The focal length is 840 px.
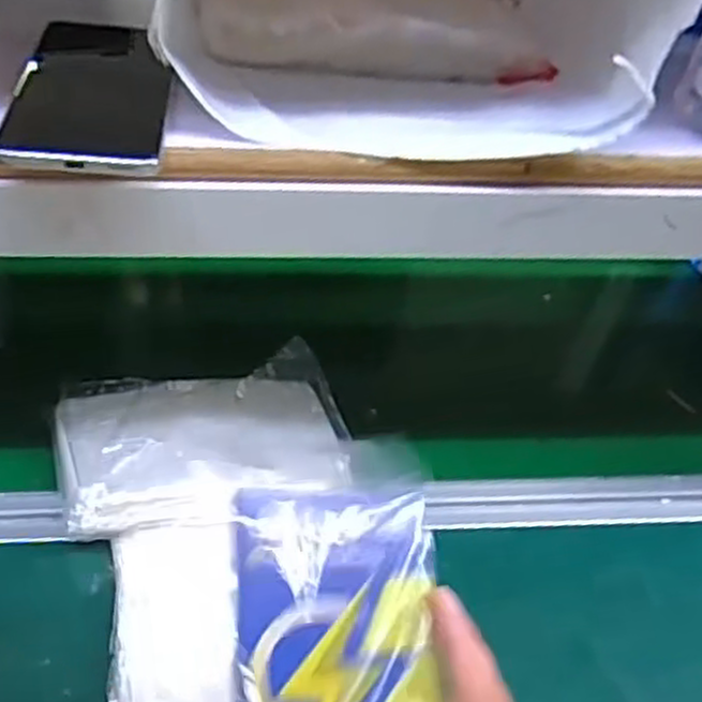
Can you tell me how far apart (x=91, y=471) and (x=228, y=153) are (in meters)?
0.199

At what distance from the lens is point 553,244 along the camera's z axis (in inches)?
19.13

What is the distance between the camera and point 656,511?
2.046 ft

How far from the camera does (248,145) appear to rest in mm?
420

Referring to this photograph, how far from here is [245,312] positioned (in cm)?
100.2

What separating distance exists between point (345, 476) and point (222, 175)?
21.3 cm

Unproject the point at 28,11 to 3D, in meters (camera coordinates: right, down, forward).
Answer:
(-0.205, -0.209, 0.541)

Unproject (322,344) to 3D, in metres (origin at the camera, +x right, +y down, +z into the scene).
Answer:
(-0.040, -0.002, 0.985)

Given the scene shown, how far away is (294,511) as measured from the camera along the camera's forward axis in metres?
0.322

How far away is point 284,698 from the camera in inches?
11.59

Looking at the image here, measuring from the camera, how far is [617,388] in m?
1.049

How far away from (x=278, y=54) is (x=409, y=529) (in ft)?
0.925

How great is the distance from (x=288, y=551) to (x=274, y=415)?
0.265m

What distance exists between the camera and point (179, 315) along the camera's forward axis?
1.011 meters

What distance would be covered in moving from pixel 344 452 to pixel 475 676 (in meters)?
0.271

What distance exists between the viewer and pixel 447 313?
98.7cm

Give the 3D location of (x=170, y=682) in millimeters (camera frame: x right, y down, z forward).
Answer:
(-96, 178, 418)
